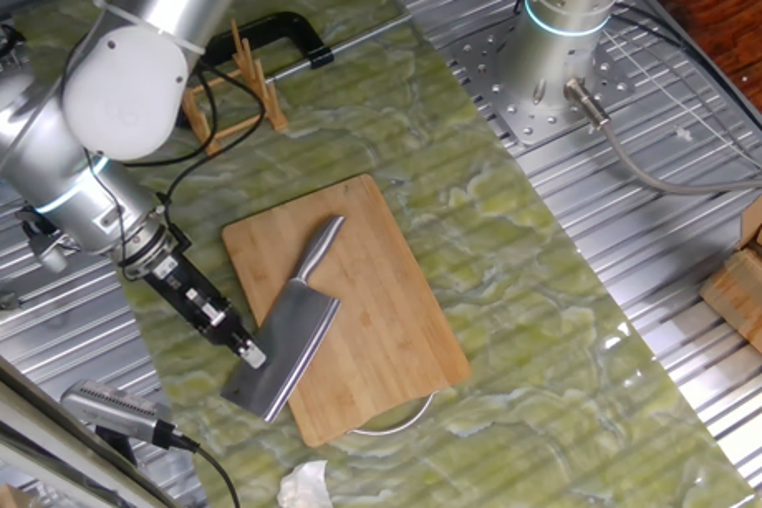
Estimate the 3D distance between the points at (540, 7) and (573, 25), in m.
0.053
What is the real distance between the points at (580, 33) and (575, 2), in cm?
6.6
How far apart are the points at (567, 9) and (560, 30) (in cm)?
4.3
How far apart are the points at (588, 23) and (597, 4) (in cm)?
3.9
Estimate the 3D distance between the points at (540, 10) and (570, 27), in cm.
4.8
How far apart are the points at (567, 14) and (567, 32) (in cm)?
3.6
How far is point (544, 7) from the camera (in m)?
1.059
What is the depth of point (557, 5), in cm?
104.0
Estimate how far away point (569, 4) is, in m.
1.030
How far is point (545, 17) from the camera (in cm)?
106.9
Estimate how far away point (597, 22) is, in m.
1.076
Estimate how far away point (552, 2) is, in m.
1.041
